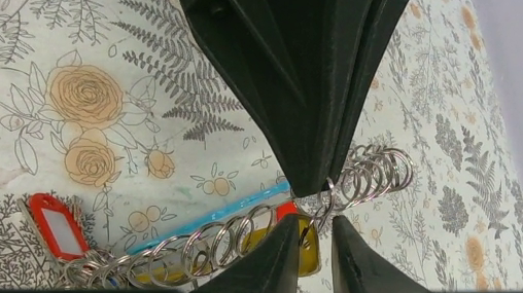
* **the red tag at (53, 217) L-R distance from jaws:** 13.2cm left.
* **the blue strip at (264, 195) L-R distance from jaws:** 3.8cm left.
* **end effector to the red tag at (53, 217) axial:** 3.0cm.
* **the blue strip at (264, 195) approach depth from fingertips:** 9.8cm.
